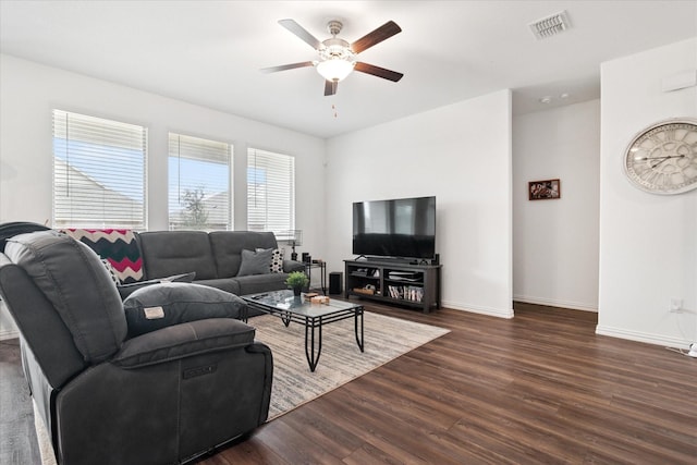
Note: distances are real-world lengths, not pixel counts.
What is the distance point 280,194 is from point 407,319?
3.05 meters

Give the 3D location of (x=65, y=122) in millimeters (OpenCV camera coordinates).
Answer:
(-3124, -1216, 3668)

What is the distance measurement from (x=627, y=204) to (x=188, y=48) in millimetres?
4517

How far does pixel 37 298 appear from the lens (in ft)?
3.85

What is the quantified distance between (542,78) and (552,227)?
6.75ft

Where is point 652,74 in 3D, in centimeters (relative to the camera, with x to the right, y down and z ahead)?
(291, -151, 317)

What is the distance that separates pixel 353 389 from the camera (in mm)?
2268

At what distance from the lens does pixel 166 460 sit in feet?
4.57

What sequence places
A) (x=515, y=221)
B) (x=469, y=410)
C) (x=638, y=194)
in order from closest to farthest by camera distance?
(x=469, y=410), (x=638, y=194), (x=515, y=221)

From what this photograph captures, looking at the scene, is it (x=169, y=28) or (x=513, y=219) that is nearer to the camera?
(x=169, y=28)

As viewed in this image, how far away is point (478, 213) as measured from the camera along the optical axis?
440 cm

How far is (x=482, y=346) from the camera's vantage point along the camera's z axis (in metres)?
3.08

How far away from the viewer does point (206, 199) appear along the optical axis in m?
4.77

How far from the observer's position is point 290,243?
18.9ft

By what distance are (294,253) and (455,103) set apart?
11.0 ft

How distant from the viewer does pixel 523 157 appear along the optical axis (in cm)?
499

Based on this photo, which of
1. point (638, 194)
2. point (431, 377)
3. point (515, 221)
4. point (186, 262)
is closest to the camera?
point (431, 377)

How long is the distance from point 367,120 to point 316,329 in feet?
11.0

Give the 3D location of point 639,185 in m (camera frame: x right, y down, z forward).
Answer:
(2.81, -0.45, 3.20)

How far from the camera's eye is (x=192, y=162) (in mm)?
4629

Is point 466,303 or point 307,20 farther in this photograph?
point 466,303

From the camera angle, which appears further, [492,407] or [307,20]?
[307,20]

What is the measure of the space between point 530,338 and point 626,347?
768 mm
